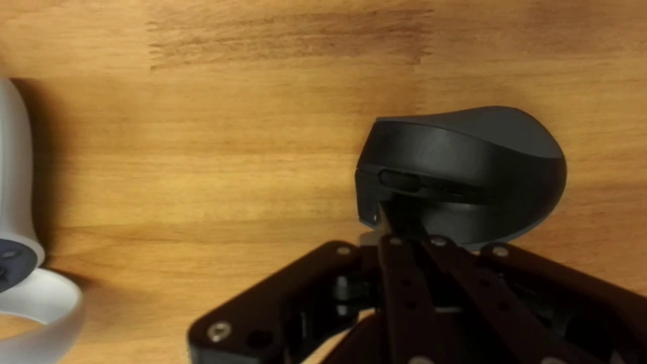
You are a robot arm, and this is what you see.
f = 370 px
What's the z-distance of the mouse at 470,167 from the camera (cm)?

~15.7 centimetres

What is the distance between the mouse at 470,167 and the surface at 15,239, measured point to point (cm)?

~21.2 centimetres

Tell me the distance between the camera and the surface at 324,58. Answer in cm.

~18.0 centimetres

Which is further off, the surface at 15,239 or the surface at 125,281?

the surface at 125,281

